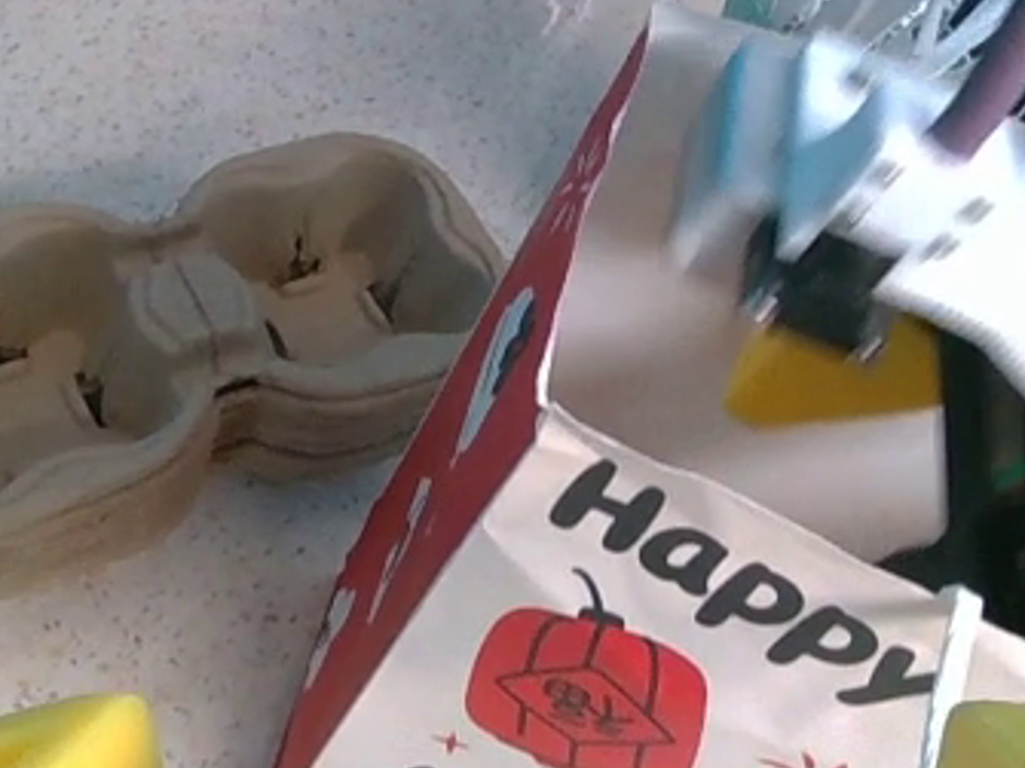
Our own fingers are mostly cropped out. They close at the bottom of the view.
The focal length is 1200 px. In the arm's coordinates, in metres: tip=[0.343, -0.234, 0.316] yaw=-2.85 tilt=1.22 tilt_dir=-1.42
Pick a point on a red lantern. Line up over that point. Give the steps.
Red lantern: at (579, 693)
Going straight down, the gripper lands: below the image
Offset right in the image ≈ 0.045 m
Offset up in the image ≈ 0.057 m
Image right, in the arm's axes = (cos(yaw), sin(yaw)) = (cos(-2.85), sin(-2.85)) = (-0.958, -0.287)
Image up, in the arm's axes = (-sin(yaw), cos(yaw)) = (0.287, -0.958)
Move = offset right * image right + offset up * image up = 0.045 * (-0.958, -0.287) + 0.057 * (0.287, -0.958) = (-0.027, -0.068) m
Goal = tip + move = (0.343, -0.234) + (-0.027, -0.068) = (0.316, -0.302) m
Length of the move = sqrt((-0.027)^2 + (-0.068)^2) = 0.073 m
Lined up to begin with (within 0.02 m)? 0.073 >= 0.02, so no
